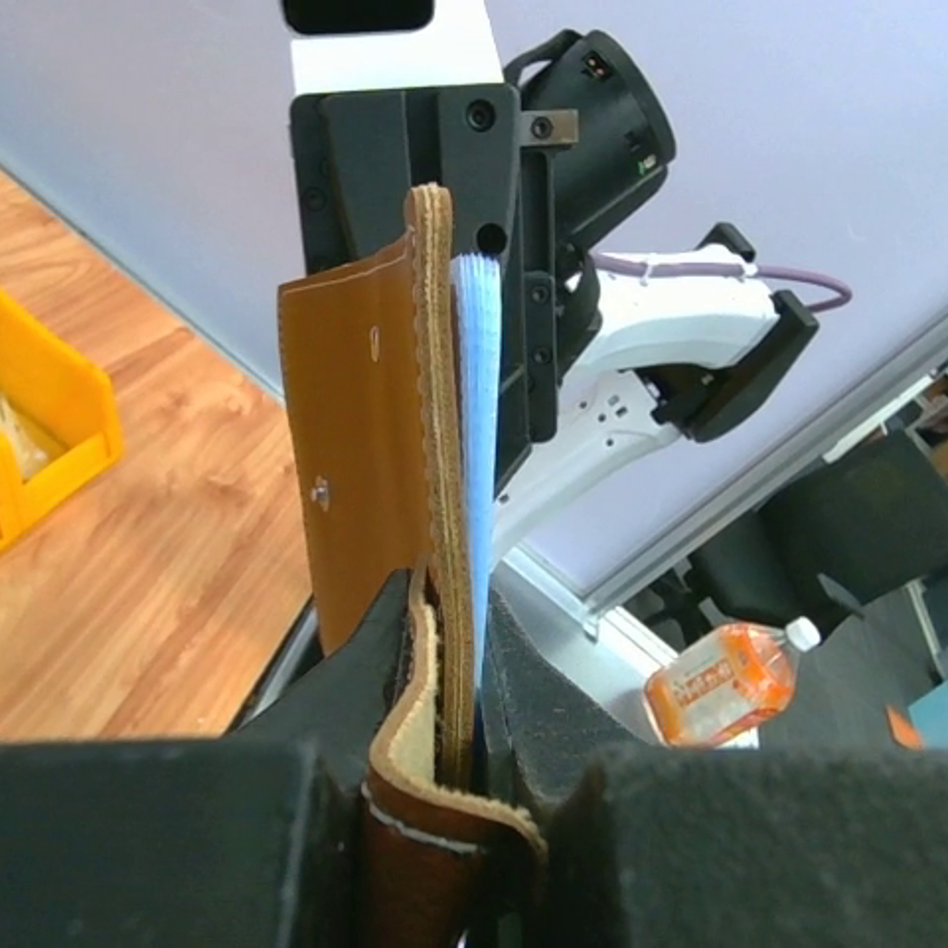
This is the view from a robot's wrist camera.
How wide is the orange bottle where the fingers would close on it in m? No need to be exact. Answer in a sentence.
The true width of the orange bottle is 0.10 metres.
Sanity check: how long is the orange bottle really in m? No need to be exact. Answer in a sentence.
Tip to tip, the orange bottle measures about 0.20 metres.
What's the distance from my viewpoint to the orange bottle in m? No need to be exact. Answer in a sentence.
From the viewpoint of this photo, the orange bottle is 0.89 metres away.
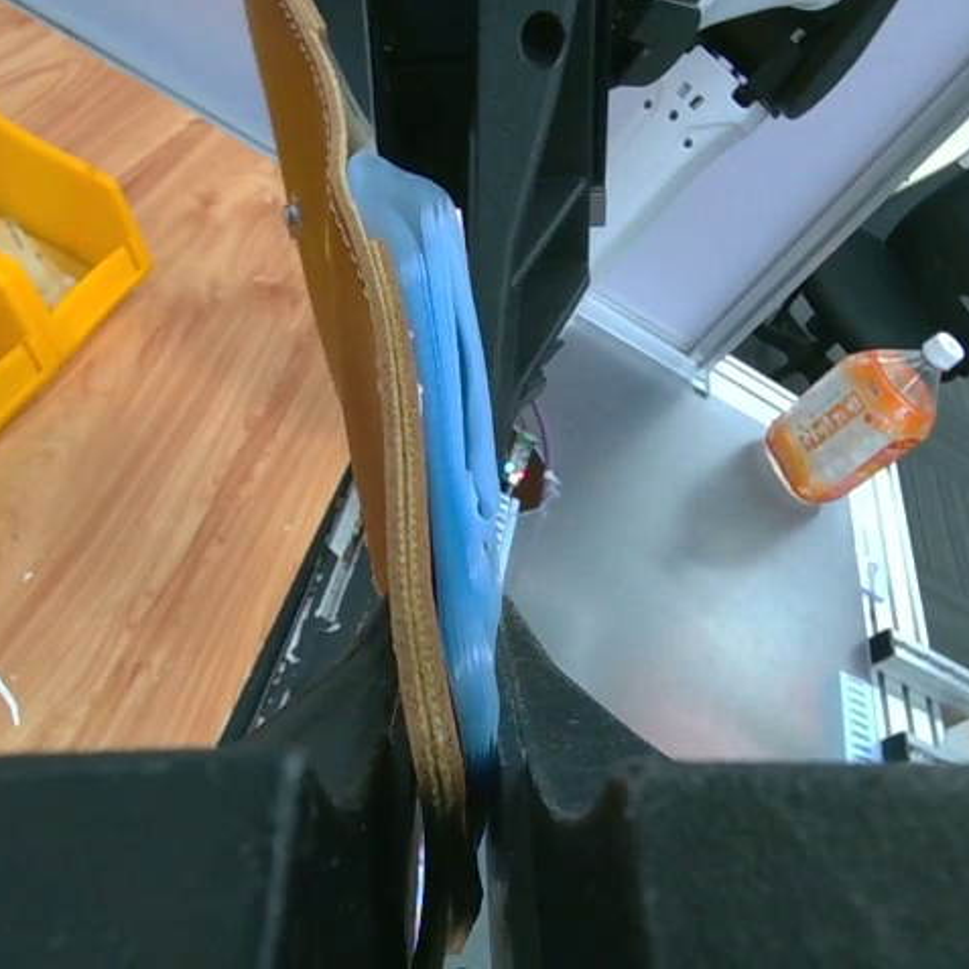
What's the distance from my viewpoint to the orange bottle in m? No need to be exact. Answer in a sentence.
From the viewpoint of this photo, the orange bottle is 0.82 metres away.
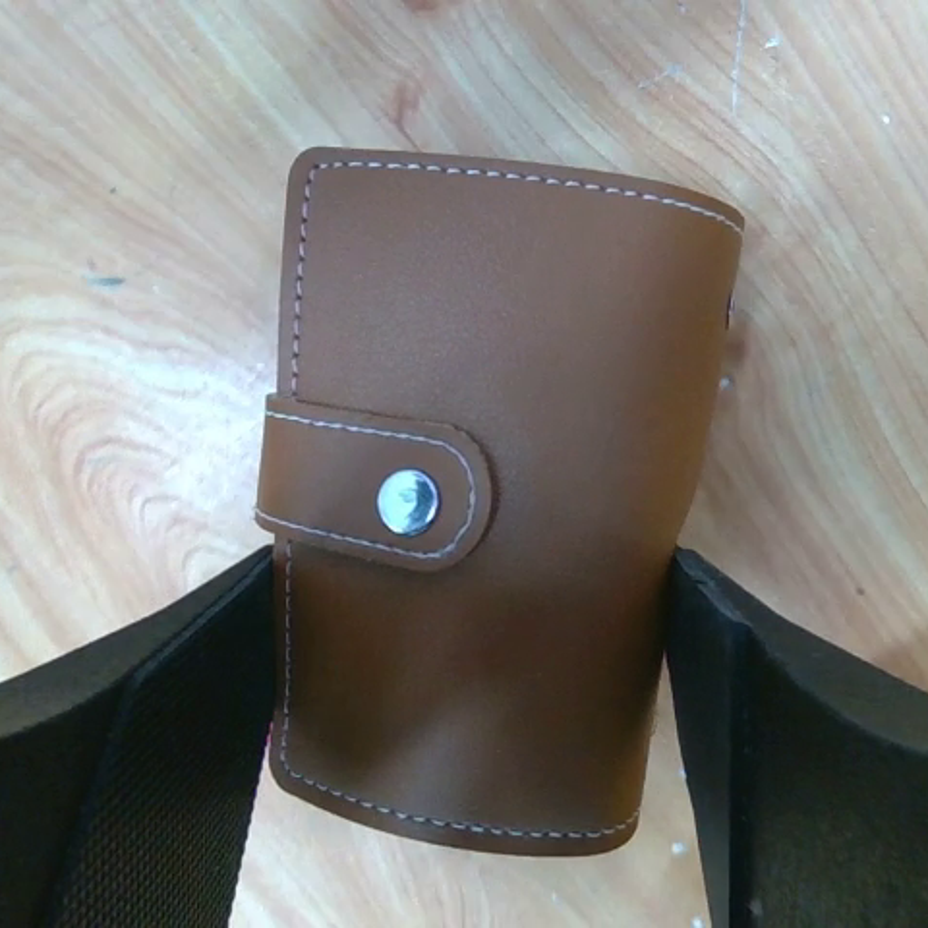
What's the distance from my viewpoint to the brown card holder in m? No need to be exact. Answer in a sentence.
From the viewpoint of this photo, the brown card holder is 0.12 metres away.
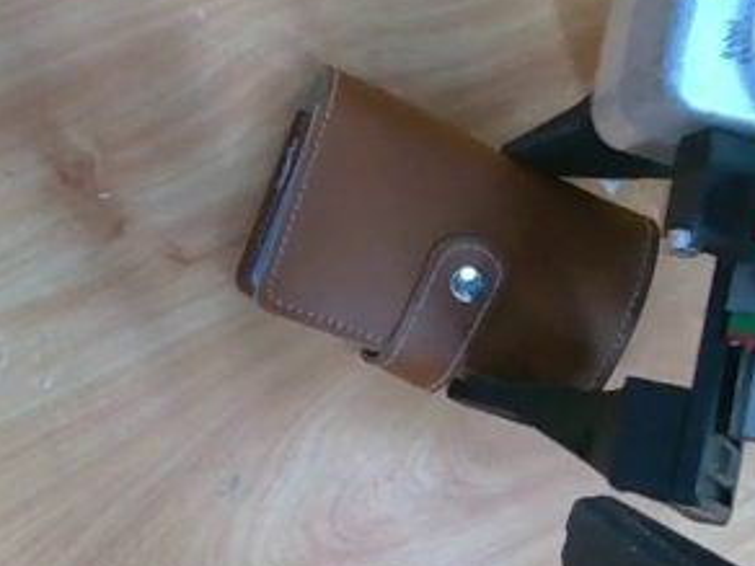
What's the distance from my viewpoint to the brown card holder in m? No need to be exact. Answer in a sentence.
From the viewpoint of this photo, the brown card holder is 0.30 metres away.
